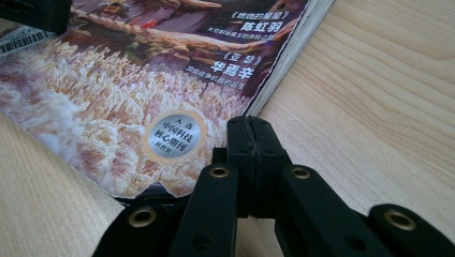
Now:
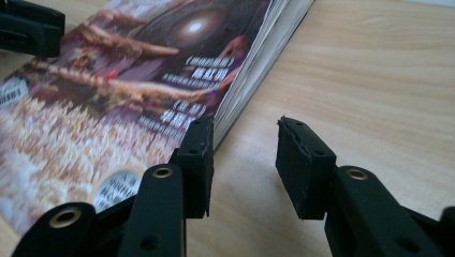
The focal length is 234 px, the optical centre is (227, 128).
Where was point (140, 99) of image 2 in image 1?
moved
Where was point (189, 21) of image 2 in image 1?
out of view
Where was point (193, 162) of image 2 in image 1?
on the gripper
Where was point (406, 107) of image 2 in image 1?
out of view
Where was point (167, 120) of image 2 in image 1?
moved
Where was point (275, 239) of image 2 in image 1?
out of view
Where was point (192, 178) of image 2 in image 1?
on the gripper
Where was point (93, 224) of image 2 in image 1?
on the gripper
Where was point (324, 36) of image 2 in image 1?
out of view
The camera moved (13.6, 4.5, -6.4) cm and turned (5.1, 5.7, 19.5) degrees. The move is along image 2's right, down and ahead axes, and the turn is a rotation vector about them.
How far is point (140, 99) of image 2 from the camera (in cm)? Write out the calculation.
Match in image 1: it moved, so can't triangulate
Estimated depth ≈ 14.5 cm
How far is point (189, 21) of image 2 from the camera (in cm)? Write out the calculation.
Match in image 1: out of view, so can't triangulate
Estimated depth ≈ 18.0 cm
